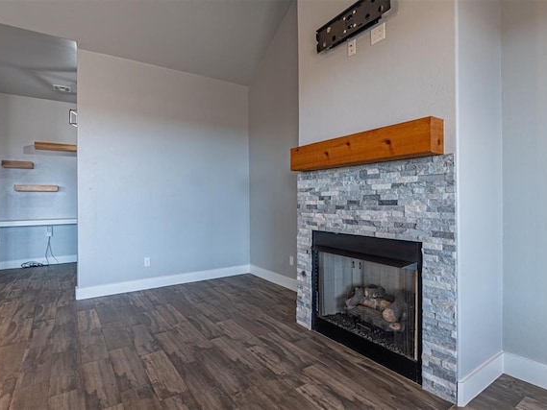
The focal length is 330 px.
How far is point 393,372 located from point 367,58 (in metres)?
2.14

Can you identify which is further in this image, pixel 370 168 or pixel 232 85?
pixel 232 85

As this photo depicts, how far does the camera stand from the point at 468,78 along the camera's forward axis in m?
1.89

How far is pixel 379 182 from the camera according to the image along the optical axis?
87.8 inches

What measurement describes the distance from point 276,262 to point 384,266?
7.01 feet

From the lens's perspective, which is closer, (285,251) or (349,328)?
(349,328)

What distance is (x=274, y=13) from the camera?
3892mm

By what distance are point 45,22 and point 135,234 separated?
243cm

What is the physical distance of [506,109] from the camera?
7.02ft

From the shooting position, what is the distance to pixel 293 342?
2602 mm

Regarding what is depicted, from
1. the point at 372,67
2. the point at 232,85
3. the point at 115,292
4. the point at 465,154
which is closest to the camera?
the point at 465,154

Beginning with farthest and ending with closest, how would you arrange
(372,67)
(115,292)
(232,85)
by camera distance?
(232,85) → (115,292) → (372,67)

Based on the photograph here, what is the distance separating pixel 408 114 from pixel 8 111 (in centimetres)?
616

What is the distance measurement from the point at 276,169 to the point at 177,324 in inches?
87.9

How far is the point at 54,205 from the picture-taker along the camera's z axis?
5648 mm

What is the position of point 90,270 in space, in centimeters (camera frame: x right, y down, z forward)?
(-212, 76, 374)

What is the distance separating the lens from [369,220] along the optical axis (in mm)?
2309

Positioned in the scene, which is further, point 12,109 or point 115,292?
point 12,109

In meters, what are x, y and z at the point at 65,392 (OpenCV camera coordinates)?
(-1.25, 1.12, 1.93)

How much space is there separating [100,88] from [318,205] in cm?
296

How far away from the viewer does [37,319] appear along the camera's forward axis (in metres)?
3.09

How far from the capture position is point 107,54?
3785mm

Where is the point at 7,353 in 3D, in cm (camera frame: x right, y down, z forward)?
(-200, 112, 240)
